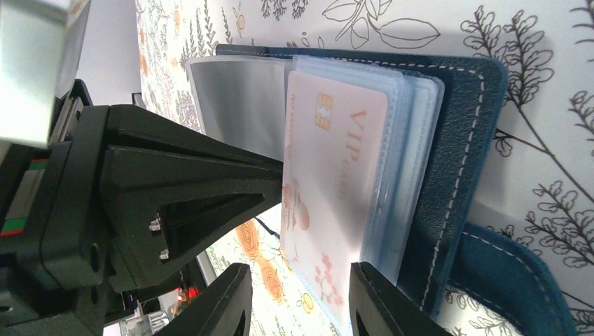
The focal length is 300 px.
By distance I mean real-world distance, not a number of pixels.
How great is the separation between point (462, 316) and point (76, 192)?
0.12m

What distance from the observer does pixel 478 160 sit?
0.07 m

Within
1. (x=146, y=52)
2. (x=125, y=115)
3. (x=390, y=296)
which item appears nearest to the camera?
(x=390, y=296)

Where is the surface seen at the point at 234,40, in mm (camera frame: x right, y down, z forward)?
(-38, -78, 178)

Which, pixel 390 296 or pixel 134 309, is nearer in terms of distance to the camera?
pixel 390 296

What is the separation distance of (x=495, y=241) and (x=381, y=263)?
0.03 meters

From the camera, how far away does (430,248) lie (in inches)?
3.47

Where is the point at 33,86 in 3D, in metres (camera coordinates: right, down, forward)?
(-0.064, -0.020, 0.071)

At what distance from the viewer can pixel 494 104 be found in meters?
0.07

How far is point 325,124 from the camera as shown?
0.10 m

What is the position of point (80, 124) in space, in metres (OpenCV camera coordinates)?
(-0.080, -0.017, 0.109)

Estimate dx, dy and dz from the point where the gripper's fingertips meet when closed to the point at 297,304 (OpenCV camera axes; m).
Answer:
(-0.003, 0.045, 0.082)

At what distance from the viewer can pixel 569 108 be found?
0.06m

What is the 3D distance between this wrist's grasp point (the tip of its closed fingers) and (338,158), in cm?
4.0

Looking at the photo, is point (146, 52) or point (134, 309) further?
point (146, 52)

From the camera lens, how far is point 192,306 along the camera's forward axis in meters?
0.07

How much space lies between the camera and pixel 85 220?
0.272 feet

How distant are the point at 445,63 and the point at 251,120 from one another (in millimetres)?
100

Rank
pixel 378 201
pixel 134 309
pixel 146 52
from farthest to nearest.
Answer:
pixel 146 52 > pixel 134 309 > pixel 378 201

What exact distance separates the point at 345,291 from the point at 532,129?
76mm

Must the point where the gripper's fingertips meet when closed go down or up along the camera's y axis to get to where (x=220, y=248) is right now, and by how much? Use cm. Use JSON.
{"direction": "down", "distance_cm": 4.0}

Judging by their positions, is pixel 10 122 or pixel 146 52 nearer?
pixel 10 122

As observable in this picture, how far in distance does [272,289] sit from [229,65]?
144mm

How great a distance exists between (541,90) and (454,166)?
0.98 inches

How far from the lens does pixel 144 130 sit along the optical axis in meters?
0.12

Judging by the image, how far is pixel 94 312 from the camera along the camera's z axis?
10.3cm

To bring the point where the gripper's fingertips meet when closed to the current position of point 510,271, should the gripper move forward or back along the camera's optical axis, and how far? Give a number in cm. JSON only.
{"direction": "back", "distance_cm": 2.0}
